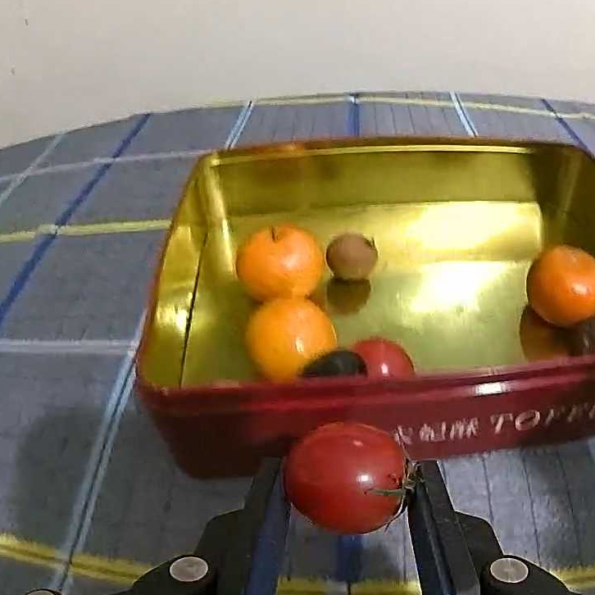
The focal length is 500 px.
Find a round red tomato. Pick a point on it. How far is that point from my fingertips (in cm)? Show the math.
Where the fingertips would meet: pixel (346, 473), depth ≈ 13.1 cm
Round red tomato: pixel (345, 477), depth ≈ 10.8 cm
Forward = object depth - fingertip depth = 10.8 - 13.1 = -2.3 cm
Right of the fingertips ≈ 0.0 cm
Down from the fingertips ≈ -0.5 cm
Distance = √(forward² + right² + down²) = √((-2.3)² + 0.0² + (-0.5)²) = 2.4 cm
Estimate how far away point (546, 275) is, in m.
0.22
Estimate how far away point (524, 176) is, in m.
0.30
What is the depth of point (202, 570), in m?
0.08
